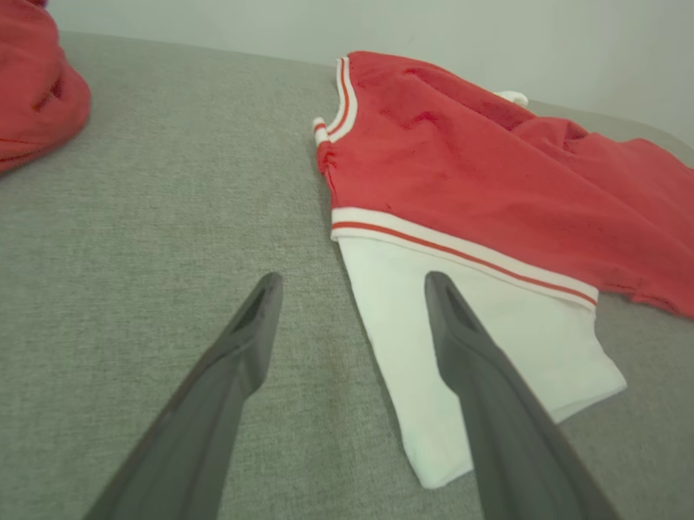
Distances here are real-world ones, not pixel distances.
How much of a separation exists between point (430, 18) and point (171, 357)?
591mm

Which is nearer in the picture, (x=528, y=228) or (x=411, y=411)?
(x=411, y=411)

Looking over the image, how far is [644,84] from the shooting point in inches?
27.71

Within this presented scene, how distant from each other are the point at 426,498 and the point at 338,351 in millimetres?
68

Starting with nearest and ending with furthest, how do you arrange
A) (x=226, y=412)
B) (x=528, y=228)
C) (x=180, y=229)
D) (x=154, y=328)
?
(x=226, y=412), (x=154, y=328), (x=180, y=229), (x=528, y=228)

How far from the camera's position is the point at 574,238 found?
9.35 inches

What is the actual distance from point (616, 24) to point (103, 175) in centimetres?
80.6

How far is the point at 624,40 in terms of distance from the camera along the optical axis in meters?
0.626

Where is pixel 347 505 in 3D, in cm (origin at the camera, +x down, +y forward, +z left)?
(9.2, 12.9, 0.0)

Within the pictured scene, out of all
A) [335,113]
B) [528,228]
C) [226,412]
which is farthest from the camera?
[335,113]

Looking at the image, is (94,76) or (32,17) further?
(94,76)

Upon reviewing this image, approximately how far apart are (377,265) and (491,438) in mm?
127

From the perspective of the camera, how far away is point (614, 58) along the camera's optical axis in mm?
647

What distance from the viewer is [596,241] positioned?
0.781 ft

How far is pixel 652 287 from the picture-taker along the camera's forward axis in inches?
9.17

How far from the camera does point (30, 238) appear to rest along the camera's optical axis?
0.526 feet

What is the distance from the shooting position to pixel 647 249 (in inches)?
9.47

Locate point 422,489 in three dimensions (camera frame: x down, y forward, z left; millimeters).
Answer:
(91, 137, -30)

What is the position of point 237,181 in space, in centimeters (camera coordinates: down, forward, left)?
(-4.6, 21.1, 6.3)

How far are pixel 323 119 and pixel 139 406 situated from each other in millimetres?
221

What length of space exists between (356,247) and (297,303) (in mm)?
43

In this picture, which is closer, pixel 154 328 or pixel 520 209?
pixel 154 328

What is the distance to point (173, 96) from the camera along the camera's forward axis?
0.849 feet
